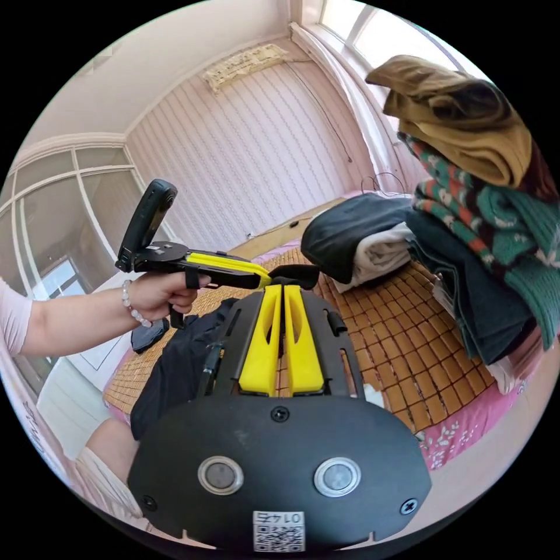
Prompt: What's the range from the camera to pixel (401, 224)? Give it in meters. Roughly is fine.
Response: I'd estimate 0.29 m.

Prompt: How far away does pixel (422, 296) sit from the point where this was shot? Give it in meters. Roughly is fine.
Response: 0.29 m from the camera.

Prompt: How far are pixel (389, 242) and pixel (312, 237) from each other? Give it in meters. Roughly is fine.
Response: The distance is about 0.23 m.

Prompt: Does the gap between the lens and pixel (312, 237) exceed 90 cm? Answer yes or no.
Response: no

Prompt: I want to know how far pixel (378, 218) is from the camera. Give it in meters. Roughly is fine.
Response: Around 0.33 m.

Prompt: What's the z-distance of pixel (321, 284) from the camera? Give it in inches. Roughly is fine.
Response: Its depth is about 20 in.

